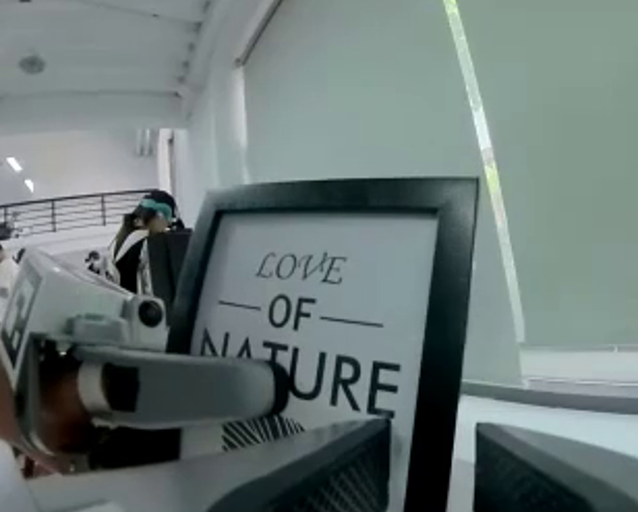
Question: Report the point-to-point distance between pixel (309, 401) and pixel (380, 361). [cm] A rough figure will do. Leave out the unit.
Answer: 3

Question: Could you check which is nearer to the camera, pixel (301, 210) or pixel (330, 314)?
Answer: pixel (330, 314)

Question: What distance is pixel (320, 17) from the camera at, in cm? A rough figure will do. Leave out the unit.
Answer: 130

